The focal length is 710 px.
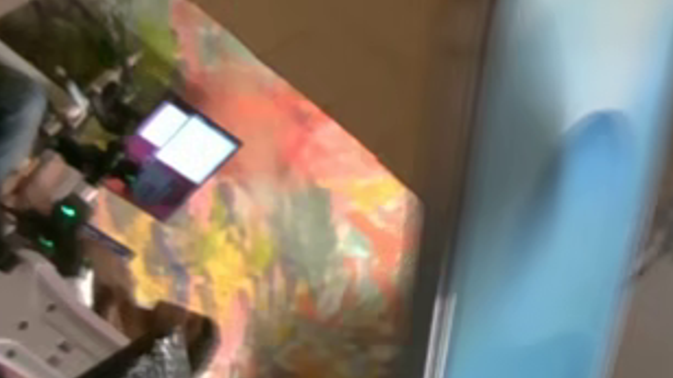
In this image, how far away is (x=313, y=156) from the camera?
2928 mm

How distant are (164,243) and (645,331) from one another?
7.219 feet

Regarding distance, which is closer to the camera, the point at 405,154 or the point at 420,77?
the point at 420,77

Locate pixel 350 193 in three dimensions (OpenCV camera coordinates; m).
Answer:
(0.069, 0.014, 3.029)

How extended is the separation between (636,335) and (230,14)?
2910mm

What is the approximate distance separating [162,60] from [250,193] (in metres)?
0.670

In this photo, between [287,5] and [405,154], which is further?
[405,154]

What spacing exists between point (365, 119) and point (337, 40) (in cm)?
12.8

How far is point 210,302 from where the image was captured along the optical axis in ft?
10.992

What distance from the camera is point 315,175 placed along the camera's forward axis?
117.39 inches

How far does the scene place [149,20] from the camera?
2.586 metres

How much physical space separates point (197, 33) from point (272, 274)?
1141mm

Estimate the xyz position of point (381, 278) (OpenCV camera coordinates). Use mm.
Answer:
(214, 400, 3283)

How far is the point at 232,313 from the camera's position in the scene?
11.131ft

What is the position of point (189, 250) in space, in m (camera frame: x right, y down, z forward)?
(-0.610, 0.250, 3.193)

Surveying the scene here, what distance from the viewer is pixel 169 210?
114.76 inches

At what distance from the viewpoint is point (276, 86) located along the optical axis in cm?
276.4

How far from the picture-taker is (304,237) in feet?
10.340

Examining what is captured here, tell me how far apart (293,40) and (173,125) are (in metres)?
1.779

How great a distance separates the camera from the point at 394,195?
119.48 inches
